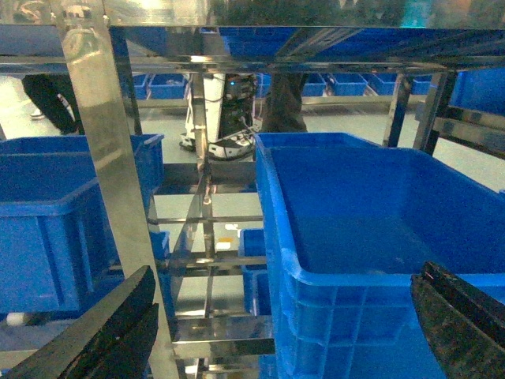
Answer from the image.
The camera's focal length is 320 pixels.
Query: How should I move — left/right, up/down — so the gripper aims at the blue box at (328, 308)?
Result: Right 5.0 centimeters, down 14.9 centimeters.
Query: What's the range from the camera to the blue box at (328, 308)?
Result: About 27.1 centimeters.
